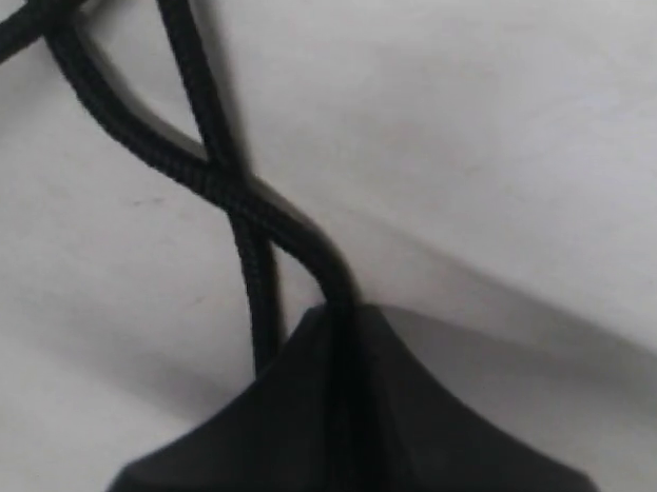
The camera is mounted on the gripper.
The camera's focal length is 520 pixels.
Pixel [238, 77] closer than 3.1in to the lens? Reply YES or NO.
NO
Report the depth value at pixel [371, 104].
The picture puts pixel [371, 104] at a depth of 4.3in.
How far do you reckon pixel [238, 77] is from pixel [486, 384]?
The estimated distance from pixel [486, 384] to pixel [238, 77] is 3.5in.
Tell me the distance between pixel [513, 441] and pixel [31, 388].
The estimated distance from pixel [31, 388] to pixel [513, 441] is 5.4in.
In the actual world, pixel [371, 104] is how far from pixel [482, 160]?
As the crow flies, pixel [371, 104] to pixel [482, 160] is 1.0in.
